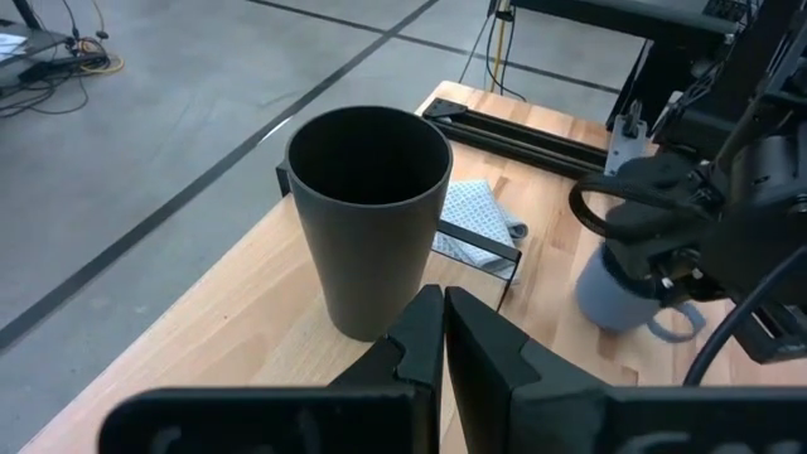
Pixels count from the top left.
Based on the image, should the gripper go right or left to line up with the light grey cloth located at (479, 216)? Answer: Right.
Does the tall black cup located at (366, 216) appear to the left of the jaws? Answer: Yes.
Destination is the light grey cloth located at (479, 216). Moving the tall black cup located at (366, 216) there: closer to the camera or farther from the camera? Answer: Farther.
